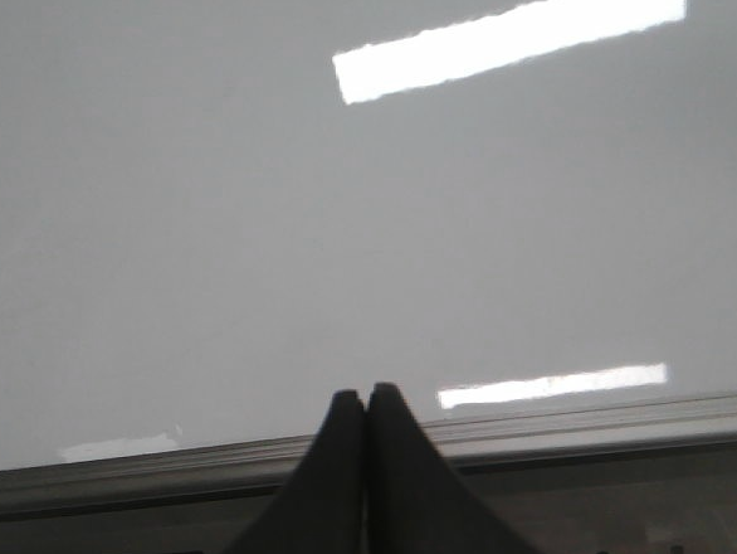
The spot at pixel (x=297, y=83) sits 347 millimetres from the camera.
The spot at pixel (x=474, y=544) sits 67 millimetres from the camera.
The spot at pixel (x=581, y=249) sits 299 millimetres from the camera.
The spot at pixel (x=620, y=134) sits 307 millimetres from the camera.
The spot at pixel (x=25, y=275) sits 360 millimetres from the camera.
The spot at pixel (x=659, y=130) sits 304 millimetres from the camera.
